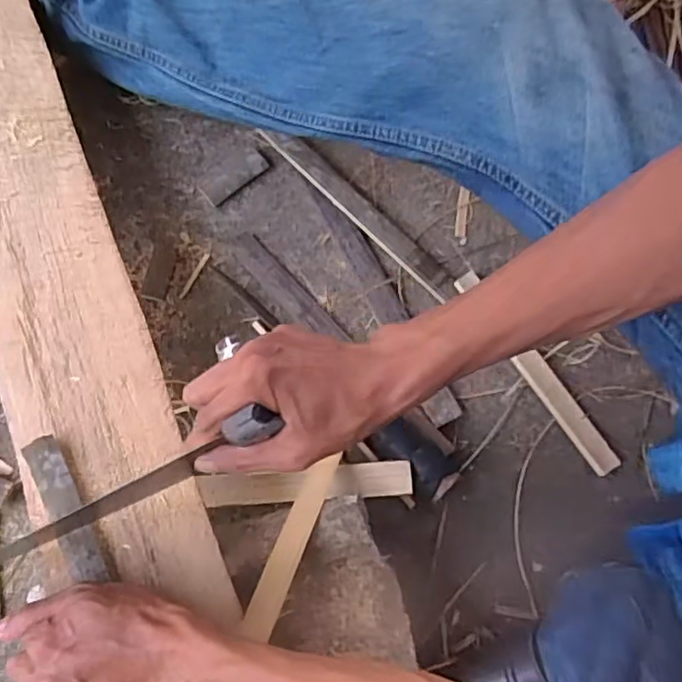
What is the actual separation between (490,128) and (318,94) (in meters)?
0.146

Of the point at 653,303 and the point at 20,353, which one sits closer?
the point at 653,303

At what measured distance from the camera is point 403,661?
1.589 ft

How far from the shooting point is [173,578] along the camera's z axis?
0.434 m

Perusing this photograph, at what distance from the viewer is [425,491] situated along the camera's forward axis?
563 millimetres

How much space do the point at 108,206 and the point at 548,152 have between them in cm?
43.3

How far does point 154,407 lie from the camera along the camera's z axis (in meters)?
0.475

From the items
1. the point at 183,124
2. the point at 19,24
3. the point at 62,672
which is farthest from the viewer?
the point at 183,124

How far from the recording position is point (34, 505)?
438 mm

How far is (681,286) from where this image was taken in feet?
1.197

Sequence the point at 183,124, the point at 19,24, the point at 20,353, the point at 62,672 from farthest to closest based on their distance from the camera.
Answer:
the point at 183,124
the point at 19,24
the point at 20,353
the point at 62,672

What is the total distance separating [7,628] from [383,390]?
296 millimetres

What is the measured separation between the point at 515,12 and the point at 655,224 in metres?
0.206

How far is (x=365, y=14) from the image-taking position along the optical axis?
52.1 centimetres

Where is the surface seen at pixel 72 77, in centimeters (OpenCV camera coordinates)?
(-30.1, -29.1, 67.7)

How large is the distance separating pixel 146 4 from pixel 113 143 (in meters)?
0.143

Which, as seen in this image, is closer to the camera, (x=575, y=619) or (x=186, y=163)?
(x=575, y=619)

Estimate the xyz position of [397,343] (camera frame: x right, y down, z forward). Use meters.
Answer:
(0.031, 0.003, 0.386)

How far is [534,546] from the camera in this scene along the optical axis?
0.614 meters

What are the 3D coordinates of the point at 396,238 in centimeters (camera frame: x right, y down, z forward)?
(5.2, -10.4, 66.7)

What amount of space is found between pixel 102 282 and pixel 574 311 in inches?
14.17

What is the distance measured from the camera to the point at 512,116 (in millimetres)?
481

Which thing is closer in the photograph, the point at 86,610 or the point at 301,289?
the point at 86,610
